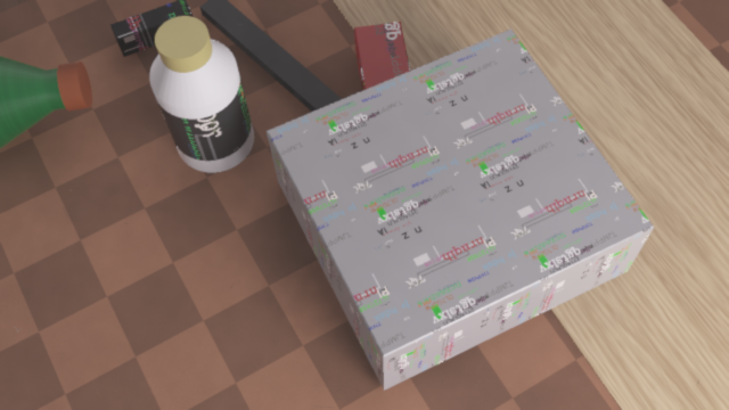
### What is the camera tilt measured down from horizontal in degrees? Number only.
62

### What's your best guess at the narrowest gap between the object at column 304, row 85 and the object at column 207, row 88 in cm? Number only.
3

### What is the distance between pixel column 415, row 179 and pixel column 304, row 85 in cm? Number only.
14

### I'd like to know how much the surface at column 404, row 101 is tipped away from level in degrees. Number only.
0

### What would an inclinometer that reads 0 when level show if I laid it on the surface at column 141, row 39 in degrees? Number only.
90

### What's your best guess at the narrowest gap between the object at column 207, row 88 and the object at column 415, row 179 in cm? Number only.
3

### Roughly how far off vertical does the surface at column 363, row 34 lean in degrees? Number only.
90

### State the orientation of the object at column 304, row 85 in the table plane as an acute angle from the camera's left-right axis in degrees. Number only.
46

